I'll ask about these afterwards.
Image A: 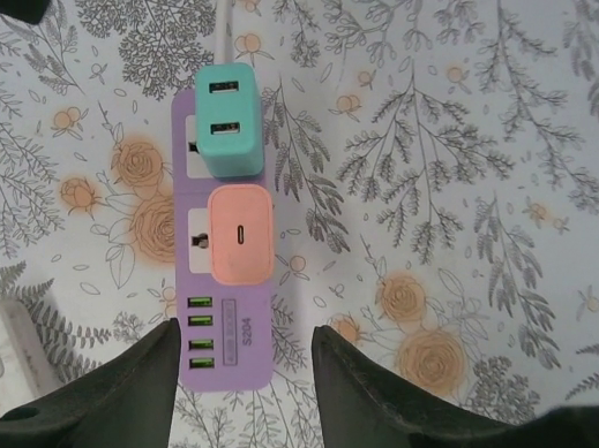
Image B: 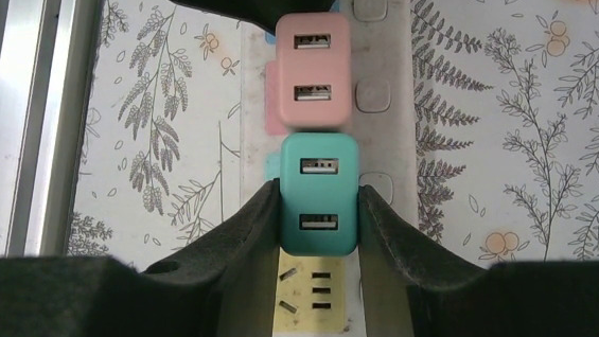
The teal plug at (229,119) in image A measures 1.1 inches across.
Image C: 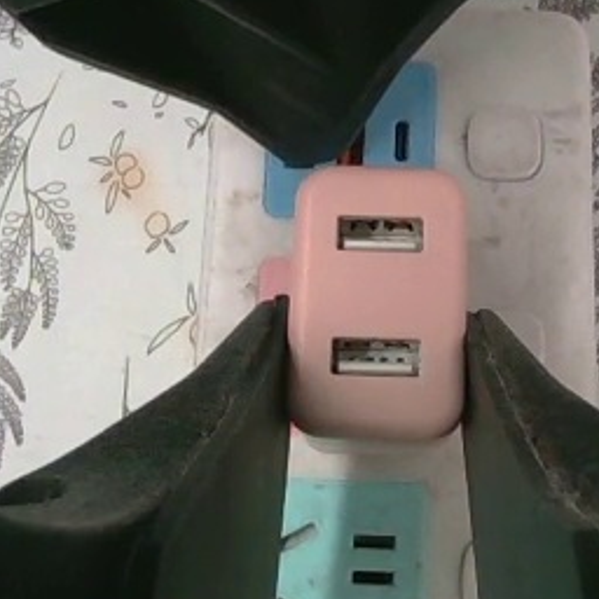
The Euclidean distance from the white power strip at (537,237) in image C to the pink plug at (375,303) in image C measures 2.4 inches.
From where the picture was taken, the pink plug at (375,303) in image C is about 5.1 inches away.
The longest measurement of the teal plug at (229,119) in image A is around 1.9 inches.
